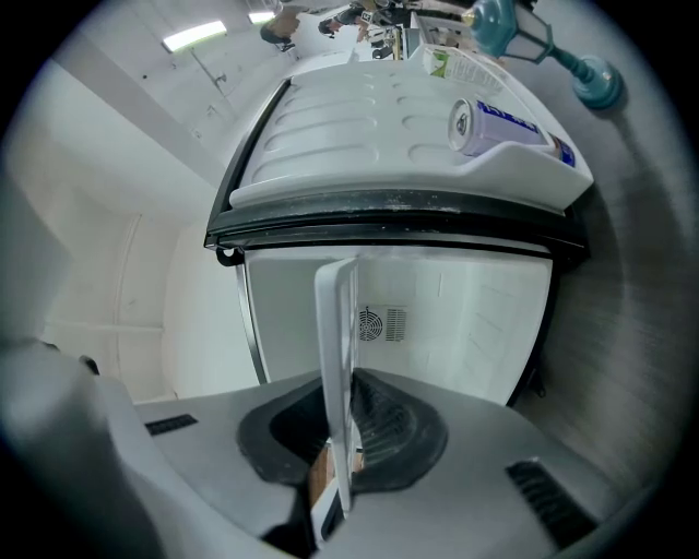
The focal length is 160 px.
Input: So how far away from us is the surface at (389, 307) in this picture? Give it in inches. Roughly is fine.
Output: 16 inches.
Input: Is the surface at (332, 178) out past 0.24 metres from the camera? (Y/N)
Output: N.
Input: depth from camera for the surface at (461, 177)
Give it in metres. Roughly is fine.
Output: 0.10 metres.
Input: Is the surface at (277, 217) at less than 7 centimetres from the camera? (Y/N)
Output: N.
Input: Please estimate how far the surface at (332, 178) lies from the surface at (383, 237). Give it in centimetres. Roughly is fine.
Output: 6 centimetres.
